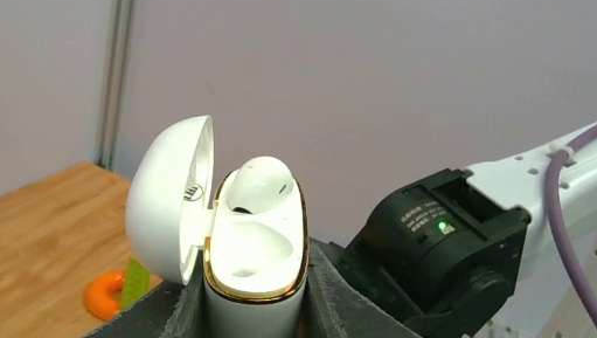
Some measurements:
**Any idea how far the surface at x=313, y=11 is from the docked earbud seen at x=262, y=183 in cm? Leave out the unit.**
70.9

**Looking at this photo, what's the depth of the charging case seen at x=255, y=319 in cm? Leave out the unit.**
10.0

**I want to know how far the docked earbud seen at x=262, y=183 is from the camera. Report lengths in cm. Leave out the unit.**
12.5

